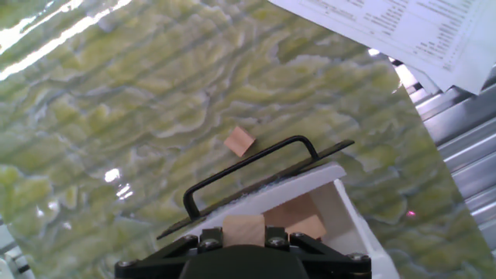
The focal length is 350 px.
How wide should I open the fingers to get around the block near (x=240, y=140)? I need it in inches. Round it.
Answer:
about 1 in
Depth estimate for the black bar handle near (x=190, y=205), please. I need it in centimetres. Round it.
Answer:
about 34 cm
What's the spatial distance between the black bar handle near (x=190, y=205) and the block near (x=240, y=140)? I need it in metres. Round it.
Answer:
about 0.14 m
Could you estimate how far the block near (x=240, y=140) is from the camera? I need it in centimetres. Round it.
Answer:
about 46 cm
